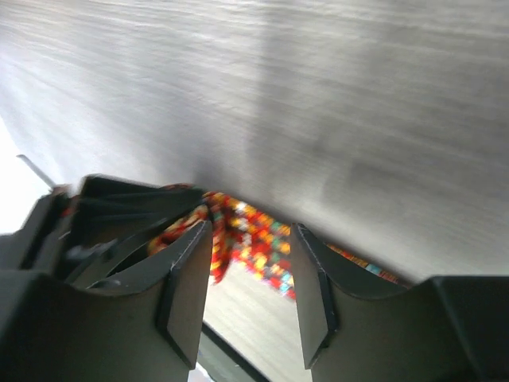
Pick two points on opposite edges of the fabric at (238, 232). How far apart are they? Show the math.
Physical span: about 5.8 cm
Opposite edges: (217, 282), (250, 205)
Span in the image = sqrt((250 - 217)^2 + (282 - 205)^2) = 84 px
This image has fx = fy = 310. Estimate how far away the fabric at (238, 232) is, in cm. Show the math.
Depth = focal length * physical span / span in the image = 310 * 5.8 / 84 = 21.4 cm
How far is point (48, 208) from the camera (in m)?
0.183
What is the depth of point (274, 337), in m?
0.272
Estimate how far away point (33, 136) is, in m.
0.524
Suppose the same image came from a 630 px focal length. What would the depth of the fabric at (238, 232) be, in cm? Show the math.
Depth = focal length * physical span / span in the image = 630 * 5.8 / 84 = 43.5 cm
